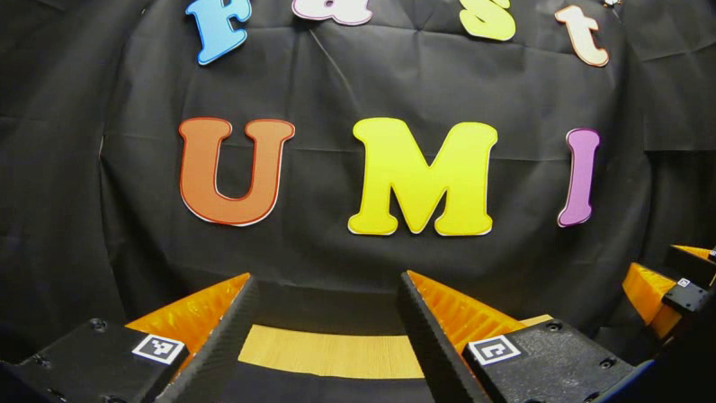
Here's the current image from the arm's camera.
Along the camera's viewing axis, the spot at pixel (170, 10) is 59 cm out.
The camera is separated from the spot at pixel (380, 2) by 61 cm.
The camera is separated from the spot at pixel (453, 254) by 65 cm.
